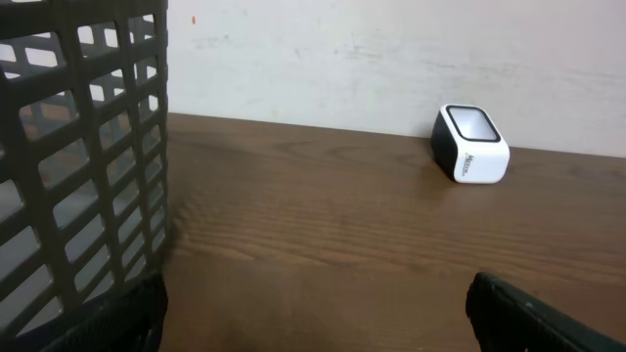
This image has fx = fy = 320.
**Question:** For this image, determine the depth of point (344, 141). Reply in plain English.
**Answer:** Somewhere near 58.2 cm.

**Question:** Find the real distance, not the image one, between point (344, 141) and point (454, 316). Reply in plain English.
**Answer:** I'd say 35.9 cm.

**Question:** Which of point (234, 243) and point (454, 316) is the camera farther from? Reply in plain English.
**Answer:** Point (234, 243) is further.

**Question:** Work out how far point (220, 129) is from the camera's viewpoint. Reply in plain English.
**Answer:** Its depth is about 56.6 cm.

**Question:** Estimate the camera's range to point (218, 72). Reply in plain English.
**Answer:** Around 57.1 cm.

